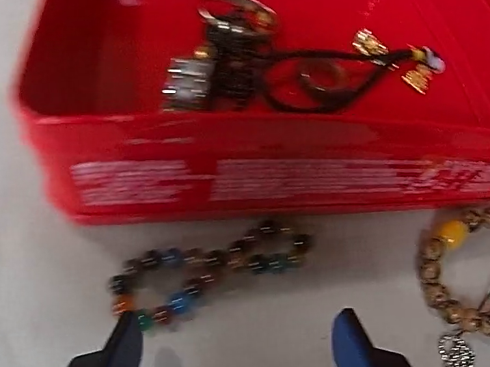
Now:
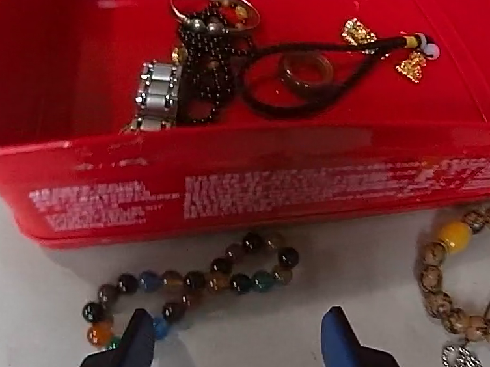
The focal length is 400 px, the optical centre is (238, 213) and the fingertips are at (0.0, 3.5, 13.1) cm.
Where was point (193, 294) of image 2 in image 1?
[214, 271]
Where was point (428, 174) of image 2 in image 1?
[431, 174]
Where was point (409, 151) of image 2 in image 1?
[415, 150]
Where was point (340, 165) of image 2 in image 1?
[353, 159]
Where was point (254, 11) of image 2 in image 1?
[275, 17]
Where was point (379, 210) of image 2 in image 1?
[385, 206]
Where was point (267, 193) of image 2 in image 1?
[288, 181]
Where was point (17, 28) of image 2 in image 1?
[60, 17]
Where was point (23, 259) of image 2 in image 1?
[55, 234]
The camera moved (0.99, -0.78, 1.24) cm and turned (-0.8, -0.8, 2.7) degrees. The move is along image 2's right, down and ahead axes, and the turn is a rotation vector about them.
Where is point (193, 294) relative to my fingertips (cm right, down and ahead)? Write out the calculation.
In image 1: (214, 271)
Lens distortion: small
Corrected for the turn = (214, 271) rotated by (0.8, 0.8, -2.7) degrees = (222, 266)
Shift in x = 222 - 193 = 29 px
Pixels from centre = 222 - 238 = -16 px
Depth = (focal length * move right - pixels from centre * move ahead) / shift = (400 * 0.99 - (-16) * 1.24) / 29 = (396 - (-19.84)) / 29 = 415.84 / 29 = 14.3 cm
Right of the camera = (x - centre x) * depth / focal length = (193 - 238) * 14.3 / 400 = -1.6 cm
Down from the camera = (y - centre y) * depth / focal length = (294 - 213) * 14.3 / 400 = 2.9 cm
From the fingertips = (right, down, depth) - fingertips = (-1.6, 2.9, 14.3) - (0.0, 3.5, 13.1) = (-1.6, -0.6, 1.2) cm
Would closing now pinch that exact spot? maybe
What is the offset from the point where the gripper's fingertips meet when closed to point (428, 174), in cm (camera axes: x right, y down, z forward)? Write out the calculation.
In image 1: (431, 174)
Lens distortion: too large to triangulate
Depth by eye ~ 13.3 cm
Right of the camera ~ 6.9 cm
Down from the camera ~ -1.4 cm
From the fingertips = (right, down, depth) - fingertips = (6.9, -1.4, 13.3) - (0.0, 3.5, 13.1) = (6.9, -4.9, 0.2) cm
Would closing now pinch that exact spot? no
